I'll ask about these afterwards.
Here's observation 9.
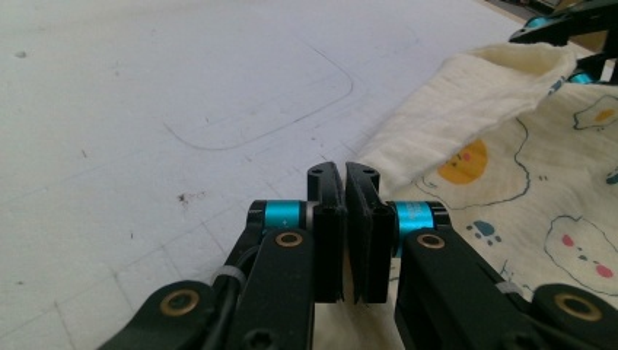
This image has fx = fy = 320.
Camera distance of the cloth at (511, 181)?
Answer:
19.8 cm
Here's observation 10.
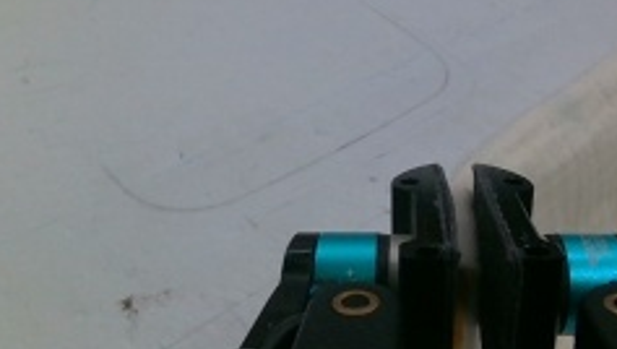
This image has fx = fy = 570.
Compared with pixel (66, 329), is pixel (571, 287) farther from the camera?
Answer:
no
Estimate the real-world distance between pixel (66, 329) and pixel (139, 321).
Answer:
1.8 cm
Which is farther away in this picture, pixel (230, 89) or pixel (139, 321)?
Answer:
pixel (230, 89)
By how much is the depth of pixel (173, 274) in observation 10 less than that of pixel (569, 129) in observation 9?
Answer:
3.0 cm
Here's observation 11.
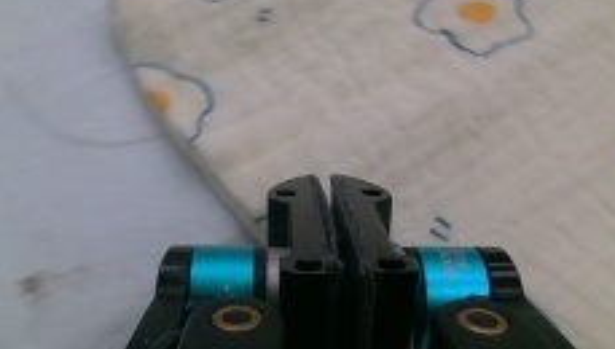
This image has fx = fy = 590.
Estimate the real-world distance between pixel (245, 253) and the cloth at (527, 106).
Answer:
9.0 cm
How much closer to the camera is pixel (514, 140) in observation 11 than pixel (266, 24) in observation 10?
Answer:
12.8 cm
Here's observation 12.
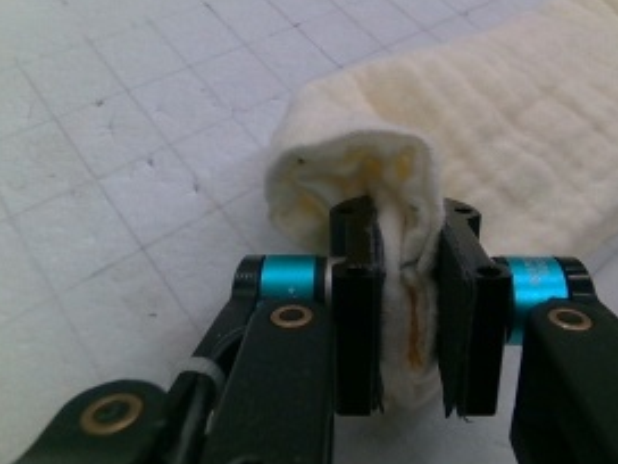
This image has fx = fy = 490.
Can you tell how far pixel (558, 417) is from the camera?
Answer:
5.9 cm
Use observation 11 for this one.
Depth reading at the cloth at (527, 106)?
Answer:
14.2 cm
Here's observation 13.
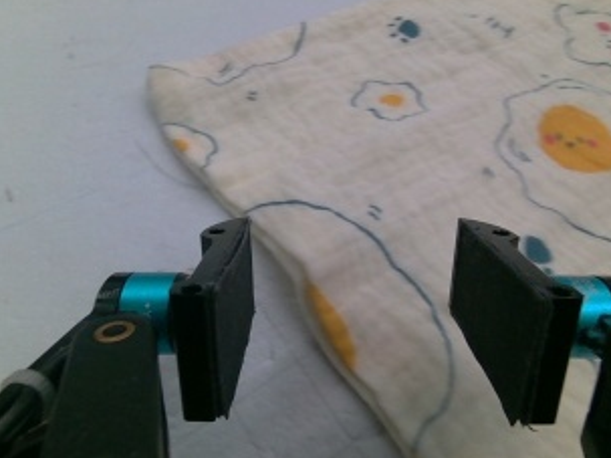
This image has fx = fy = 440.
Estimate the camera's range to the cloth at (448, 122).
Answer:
17.6 cm
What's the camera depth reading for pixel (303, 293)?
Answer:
12.9 cm
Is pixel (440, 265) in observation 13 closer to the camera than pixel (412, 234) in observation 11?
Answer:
no
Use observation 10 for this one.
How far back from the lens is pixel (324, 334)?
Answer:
6.5 cm
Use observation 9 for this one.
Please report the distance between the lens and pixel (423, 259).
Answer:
6.5 cm
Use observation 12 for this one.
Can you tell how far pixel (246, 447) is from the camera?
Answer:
4.9 cm
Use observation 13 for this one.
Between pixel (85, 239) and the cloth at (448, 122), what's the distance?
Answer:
13.9 cm
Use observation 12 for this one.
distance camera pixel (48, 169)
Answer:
12.9 cm
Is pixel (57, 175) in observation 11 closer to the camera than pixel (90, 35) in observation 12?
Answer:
yes
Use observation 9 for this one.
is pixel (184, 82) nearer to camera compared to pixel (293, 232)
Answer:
no
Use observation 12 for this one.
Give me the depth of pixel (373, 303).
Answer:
7.5 cm
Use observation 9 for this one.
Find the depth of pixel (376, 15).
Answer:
34.9 cm
